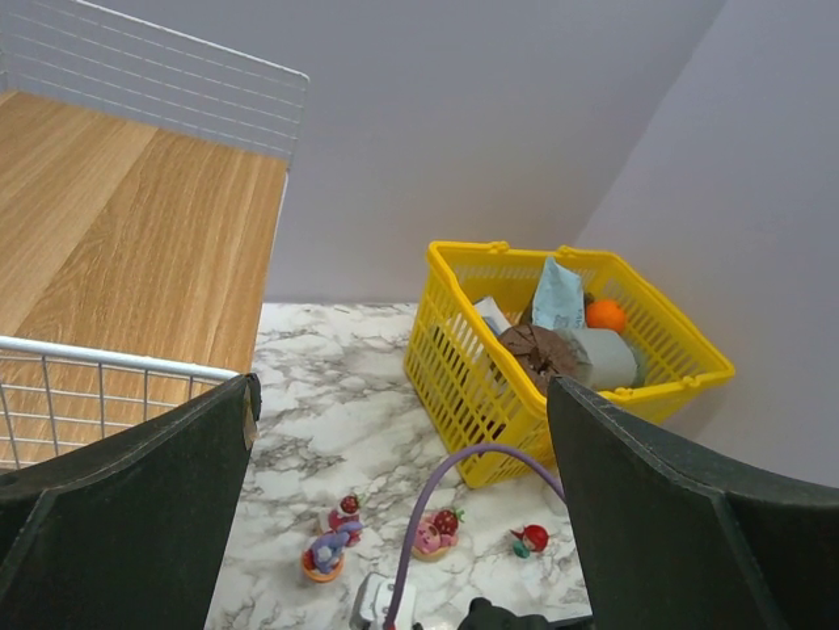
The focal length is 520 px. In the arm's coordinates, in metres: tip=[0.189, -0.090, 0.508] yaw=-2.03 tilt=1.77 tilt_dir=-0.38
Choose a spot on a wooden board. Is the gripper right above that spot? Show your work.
Wooden board: pixel (138, 226)
Spot straight below the gripper: (331, 529)
Offset right in the image ≈ -0.135 m
Offset up in the image ≈ 0.153 m
Image right, in the arm's axes = (cos(yaw), sin(yaw)) = (cos(-2.03), sin(-2.03)) = (-0.443, -0.896)
Image up, in the arm's axes = (-sin(yaw), cos(yaw)) = (0.896, -0.443)
Move = offset right · image right + offset up · image up = -0.135 · (-0.443, -0.896) + 0.153 · (0.896, -0.443) = (0.197, 0.053) m
New position = tip + move = (0.189, -0.090) + (0.197, 0.053) = (0.386, -0.037) m
Distance to move = √(0.197² + 0.053²) = 0.204 m
Lined up (within 0.02 m)? 0.204 ≥ 0.02, so no
